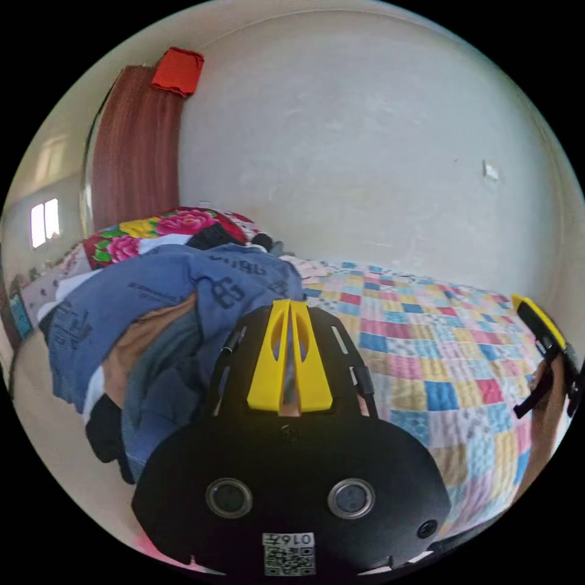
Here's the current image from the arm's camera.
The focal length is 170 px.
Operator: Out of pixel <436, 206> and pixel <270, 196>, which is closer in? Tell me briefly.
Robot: The closer one is pixel <436, 206>.
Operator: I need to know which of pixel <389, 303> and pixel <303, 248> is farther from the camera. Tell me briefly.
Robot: I think pixel <303, 248>.
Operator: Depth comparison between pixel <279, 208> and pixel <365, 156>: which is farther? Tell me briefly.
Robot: Pixel <279, 208> is further.
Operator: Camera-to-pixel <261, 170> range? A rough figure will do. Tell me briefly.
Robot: Looks like 784 mm.
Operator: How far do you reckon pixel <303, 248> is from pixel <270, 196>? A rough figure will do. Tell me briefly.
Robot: The distance is about 346 mm.
